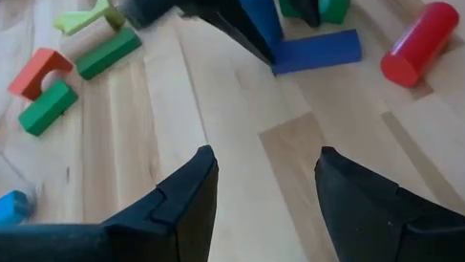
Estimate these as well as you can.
Q: Taking horizontal pixel position as a number rising toward the right, does the red cylinder at [407, 62] score lower than the blue block at [327, 50]?
A: no
Q: To widen the gap between the blue block at [327, 50] and the red cylinder at [407, 62], which way in the picture should the blue block at [327, 50] be slid, right or left?
A: left
